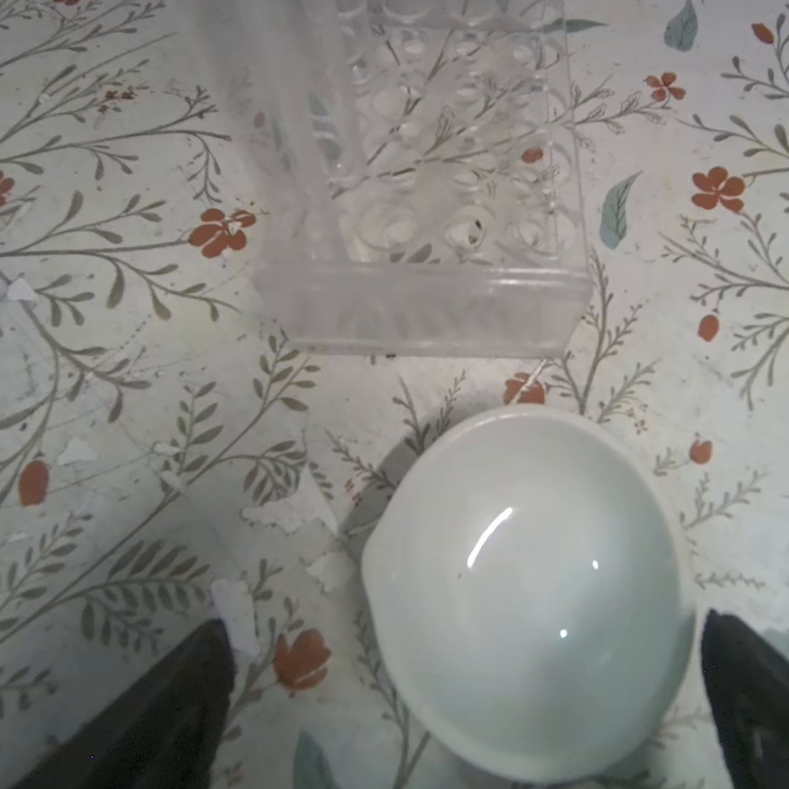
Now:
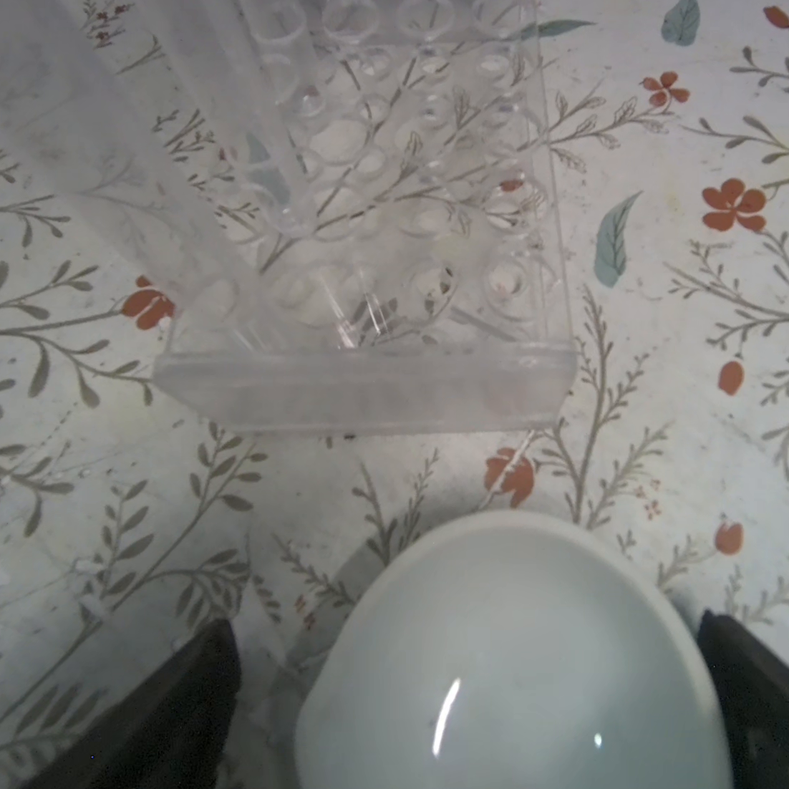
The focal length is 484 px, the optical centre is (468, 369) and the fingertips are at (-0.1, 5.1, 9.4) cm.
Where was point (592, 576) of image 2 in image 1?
[596, 458]
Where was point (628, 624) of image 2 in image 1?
[623, 500]
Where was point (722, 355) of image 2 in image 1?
[702, 309]
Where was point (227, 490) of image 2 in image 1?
[285, 394]
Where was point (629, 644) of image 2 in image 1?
[623, 517]
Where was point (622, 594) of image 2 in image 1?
[621, 474]
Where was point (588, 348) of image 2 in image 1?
[592, 296]
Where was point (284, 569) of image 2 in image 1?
[335, 458]
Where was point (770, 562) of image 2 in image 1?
[732, 471]
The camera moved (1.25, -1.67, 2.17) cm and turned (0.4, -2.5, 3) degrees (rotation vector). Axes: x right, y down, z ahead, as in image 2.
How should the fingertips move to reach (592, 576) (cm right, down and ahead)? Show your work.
In image 1: (596, 458)
Lens distortion: small
With the camera's turn undone = (596, 458) rotated by (-0.4, 2.5, -3) degrees = (624, 455)
Disparity in y = 455 - 576 = -121 px
Pixels from centre = 455 - 369 = 86 px
Depth = (focal length * move down - pixels from centre * move ahead) / disparity = (484 * (-1.67) - 86 * 2.17) / (-121) = (-808.28 - 186.62) / (-121) = -994.9 / (-121) = 8.2 cm
Right of the camera ≈ 2.1 cm
Down from the camera ≈ 3.3 cm
From the fingertips = (right, down, depth) - fingertips = (2.1, 3.3, 8.2) - (-0.1, 5.1, 9.4) = (2.2, -1.8, -1.2) cm
If I closed now, would that point be between the fingertips? no
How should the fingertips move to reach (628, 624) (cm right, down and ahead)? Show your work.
In image 1: (623, 500)
Lens distortion: small
With the camera's turn undone = (623, 500) rotated by (-0.4, 2.5, -3) degrees = (654, 497)
Disparity in y = 497 - 624 = -127 px
Pixels from centre = 497 - 369 = 128 px
Depth = (focal length * move down - pixels from centre * move ahead) / disparity = (484 * (-1.67) - 128 * 2.17) / (-127) = (-808.28 - 277.76) / (-127) = -1086.04 / (-127) = 8.6 cm
Right of the camera ≈ 2.8 cm
Down from the camera ≈ 4.2 cm
From the fingertips = (right, down, depth) - fingertips = (2.8, 4.2, 8.6) - (-0.1, 5.1, 9.4) = (2.9, -0.9, -0.8) cm
If I closed now, would that point be between the fingertips? maybe
